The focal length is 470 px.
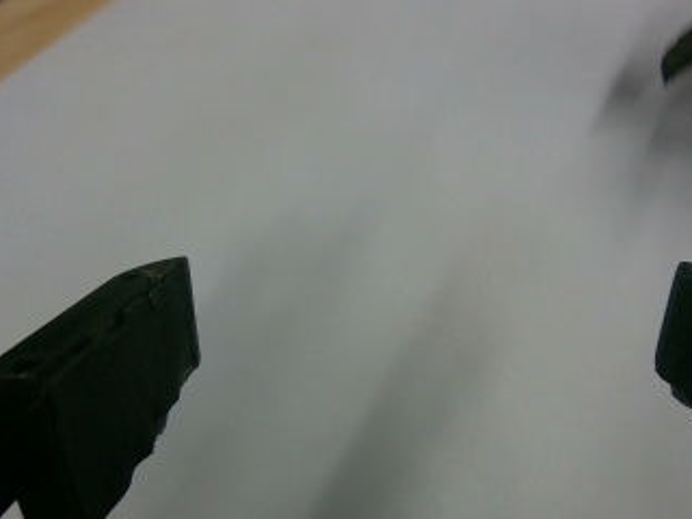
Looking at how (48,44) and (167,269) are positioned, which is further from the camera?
(48,44)

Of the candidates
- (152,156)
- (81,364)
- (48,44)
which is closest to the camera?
(81,364)

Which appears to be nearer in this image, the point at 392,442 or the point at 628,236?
the point at 392,442

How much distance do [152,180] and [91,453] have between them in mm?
218

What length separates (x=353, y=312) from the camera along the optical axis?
0.222 m

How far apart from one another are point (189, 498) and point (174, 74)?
0.778 feet

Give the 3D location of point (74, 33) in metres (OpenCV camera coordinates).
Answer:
(-0.174, -0.146, 0.314)

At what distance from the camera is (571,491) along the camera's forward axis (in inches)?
7.22

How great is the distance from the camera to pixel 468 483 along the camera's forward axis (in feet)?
0.613

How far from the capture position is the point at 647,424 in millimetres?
194

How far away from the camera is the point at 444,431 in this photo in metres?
0.196

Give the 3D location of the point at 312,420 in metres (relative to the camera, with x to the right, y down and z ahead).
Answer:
(-0.014, 0.068, 0.200)

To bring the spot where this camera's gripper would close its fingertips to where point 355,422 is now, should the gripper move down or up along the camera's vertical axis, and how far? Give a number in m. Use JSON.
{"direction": "down", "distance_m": 0.063}

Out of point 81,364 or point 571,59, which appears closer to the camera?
point 81,364

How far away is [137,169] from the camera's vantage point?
0.262 meters

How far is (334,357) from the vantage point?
0.212 m

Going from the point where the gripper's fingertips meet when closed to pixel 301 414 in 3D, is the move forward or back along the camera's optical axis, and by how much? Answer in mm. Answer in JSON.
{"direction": "forward", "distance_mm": 90}

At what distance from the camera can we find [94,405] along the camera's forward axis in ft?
0.212

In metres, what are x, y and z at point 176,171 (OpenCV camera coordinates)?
(-0.091, -0.048, 0.261)

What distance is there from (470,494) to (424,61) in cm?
25.0

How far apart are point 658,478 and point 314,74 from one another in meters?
0.278

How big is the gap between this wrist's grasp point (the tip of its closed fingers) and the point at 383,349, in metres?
0.108

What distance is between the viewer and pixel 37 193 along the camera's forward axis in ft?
0.835

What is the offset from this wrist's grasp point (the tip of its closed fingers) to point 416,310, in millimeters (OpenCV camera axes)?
(15, 18, 110)

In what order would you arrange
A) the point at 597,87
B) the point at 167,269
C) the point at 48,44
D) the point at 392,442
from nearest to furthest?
1. the point at 167,269
2. the point at 392,442
3. the point at 597,87
4. the point at 48,44

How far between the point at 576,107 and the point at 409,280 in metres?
0.162

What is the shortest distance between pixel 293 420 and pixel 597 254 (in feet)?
0.562
